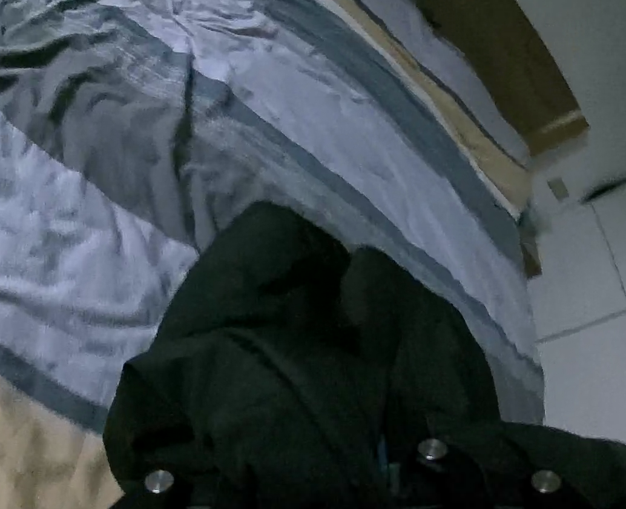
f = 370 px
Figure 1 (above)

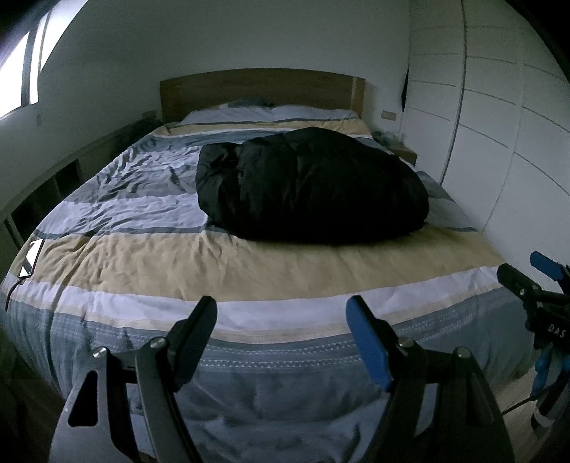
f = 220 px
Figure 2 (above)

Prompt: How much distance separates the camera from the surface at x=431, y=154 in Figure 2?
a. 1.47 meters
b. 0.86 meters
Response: a

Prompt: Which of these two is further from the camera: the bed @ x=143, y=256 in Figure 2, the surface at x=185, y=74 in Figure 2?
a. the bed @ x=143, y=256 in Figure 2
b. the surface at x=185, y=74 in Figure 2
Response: b

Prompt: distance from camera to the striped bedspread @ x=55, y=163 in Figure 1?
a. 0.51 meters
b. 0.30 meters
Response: b

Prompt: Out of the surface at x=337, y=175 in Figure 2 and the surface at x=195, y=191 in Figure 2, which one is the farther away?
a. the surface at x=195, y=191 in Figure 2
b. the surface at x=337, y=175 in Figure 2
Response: a

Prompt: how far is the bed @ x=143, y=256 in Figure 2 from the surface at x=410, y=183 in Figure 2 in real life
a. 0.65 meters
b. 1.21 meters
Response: a

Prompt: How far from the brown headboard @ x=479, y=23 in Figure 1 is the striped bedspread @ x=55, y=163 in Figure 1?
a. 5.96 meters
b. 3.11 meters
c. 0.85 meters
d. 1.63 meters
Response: d

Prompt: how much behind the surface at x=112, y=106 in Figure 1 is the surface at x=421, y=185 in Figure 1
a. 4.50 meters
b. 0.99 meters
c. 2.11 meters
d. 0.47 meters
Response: d

